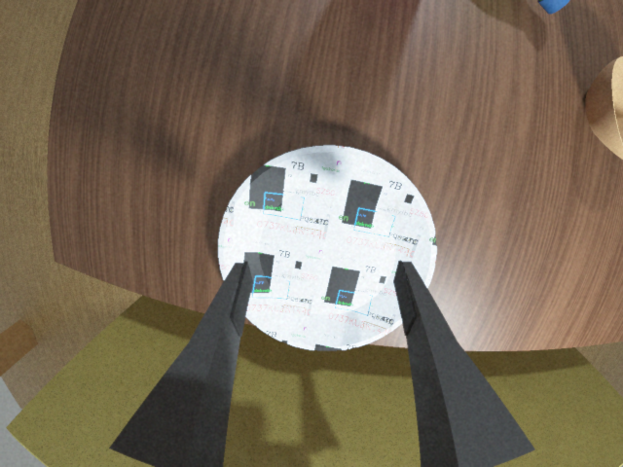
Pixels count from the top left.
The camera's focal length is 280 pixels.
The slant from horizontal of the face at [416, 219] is 30°.
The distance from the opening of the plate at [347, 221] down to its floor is 12 millimeters.
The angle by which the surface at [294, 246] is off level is 0°.
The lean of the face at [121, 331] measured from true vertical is 0°.
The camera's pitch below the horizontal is 74°.
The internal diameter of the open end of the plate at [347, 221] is 142 millimeters.
